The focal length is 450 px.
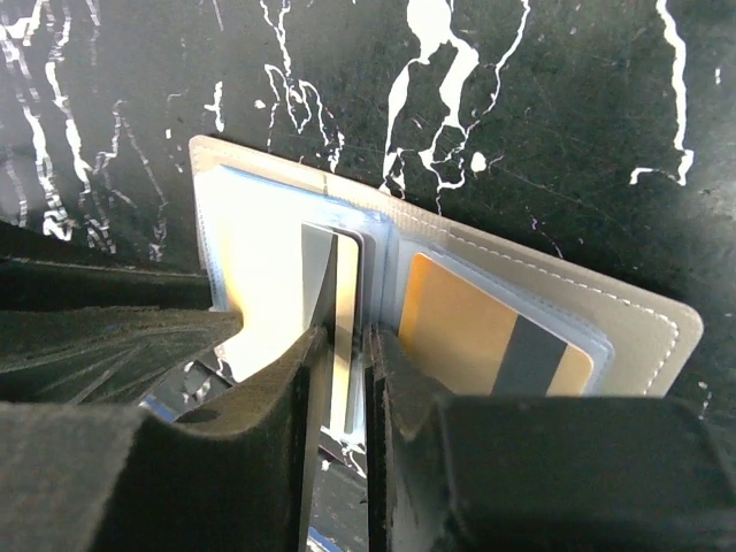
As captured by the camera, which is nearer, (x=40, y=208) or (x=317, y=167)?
(x=317, y=167)

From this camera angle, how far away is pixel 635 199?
9.7 centimetres

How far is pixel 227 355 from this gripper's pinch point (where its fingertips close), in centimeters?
7.7

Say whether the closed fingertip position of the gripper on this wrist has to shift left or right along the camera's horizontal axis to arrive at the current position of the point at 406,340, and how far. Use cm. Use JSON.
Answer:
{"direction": "right", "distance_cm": 2.0}

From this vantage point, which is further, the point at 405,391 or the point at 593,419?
the point at 405,391

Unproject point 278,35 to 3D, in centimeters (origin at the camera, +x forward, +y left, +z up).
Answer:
(12.7, 2.5, 6.9)

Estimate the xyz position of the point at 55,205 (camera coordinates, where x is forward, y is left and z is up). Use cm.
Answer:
(24.3, 17.0, 4.1)

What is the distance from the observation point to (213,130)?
0.511 feet

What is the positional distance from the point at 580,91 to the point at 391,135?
0.047 meters

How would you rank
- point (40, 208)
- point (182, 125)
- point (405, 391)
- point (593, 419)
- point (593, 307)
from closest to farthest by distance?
point (593, 419), point (405, 391), point (593, 307), point (182, 125), point (40, 208)

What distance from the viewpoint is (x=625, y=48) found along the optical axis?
87 millimetres

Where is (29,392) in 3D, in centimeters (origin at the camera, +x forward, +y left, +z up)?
(13.0, 9.8, -3.3)

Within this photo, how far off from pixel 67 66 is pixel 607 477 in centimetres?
23.3

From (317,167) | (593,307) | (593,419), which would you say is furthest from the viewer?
(317,167)

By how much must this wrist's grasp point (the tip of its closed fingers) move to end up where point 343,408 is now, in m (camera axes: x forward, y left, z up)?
(0.027, 0.002, -0.033)

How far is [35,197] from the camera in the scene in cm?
25.3

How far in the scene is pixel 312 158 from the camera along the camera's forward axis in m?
0.139

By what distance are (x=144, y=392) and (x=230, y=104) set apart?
105 millimetres

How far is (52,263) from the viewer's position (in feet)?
0.418

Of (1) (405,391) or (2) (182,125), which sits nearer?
(1) (405,391)

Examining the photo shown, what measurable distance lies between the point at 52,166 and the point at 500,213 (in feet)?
0.750

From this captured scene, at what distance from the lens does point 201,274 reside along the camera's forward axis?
7.12 inches

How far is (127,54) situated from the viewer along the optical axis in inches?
6.42

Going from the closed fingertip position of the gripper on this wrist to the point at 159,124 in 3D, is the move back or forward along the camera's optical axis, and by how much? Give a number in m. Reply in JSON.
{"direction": "forward", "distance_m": 0.021}

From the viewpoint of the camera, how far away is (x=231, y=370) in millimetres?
217

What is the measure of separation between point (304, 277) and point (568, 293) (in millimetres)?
80

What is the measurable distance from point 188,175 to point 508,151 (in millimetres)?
123
